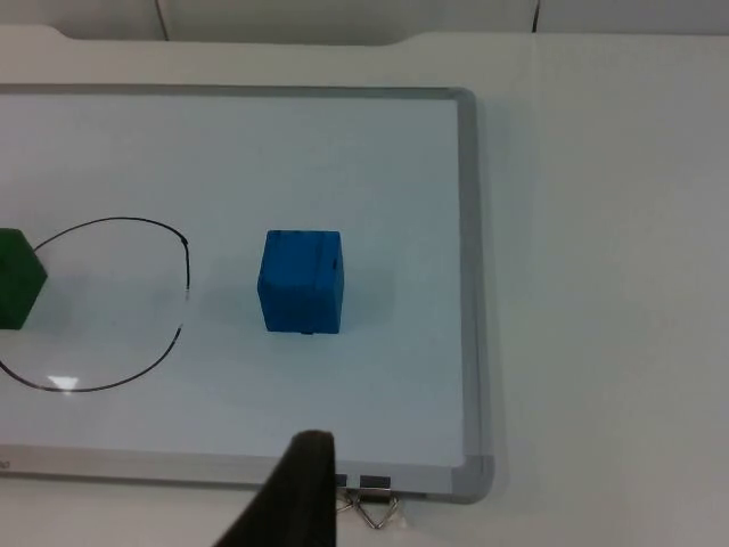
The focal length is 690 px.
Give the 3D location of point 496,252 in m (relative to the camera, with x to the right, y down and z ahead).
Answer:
(0.098, -0.030, 0.515)

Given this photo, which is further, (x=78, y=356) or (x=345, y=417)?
(x=78, y=356)

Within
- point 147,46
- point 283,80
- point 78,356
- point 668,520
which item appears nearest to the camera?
point 668,520

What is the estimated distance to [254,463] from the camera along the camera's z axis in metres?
0.411

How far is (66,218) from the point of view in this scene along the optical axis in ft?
1.814

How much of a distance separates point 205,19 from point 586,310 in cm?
52.5

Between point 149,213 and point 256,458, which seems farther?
point 149,213

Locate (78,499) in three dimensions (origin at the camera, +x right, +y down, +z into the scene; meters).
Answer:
(-0.166, 0.120, 0.407)

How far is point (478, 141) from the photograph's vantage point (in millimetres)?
597

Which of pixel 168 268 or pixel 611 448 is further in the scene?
pixel 168 268

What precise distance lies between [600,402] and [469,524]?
115mm

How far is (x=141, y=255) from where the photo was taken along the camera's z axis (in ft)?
1.717

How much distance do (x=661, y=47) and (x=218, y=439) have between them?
55.5cm

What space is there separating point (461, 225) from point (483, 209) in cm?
2.8

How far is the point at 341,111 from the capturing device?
62.5 centimetres

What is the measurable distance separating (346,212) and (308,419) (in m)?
0.183

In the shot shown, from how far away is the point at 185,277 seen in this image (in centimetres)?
50.7

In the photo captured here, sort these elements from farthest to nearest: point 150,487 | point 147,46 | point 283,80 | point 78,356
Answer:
point 147,46
point 283,80
point 78,356
point 150,487

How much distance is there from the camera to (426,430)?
0.419 m

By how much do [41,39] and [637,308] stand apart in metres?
0.653

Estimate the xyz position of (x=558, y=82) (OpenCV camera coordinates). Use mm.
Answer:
(180, -195, 645)

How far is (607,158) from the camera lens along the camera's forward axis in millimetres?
575

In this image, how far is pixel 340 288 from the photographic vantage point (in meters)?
0.457
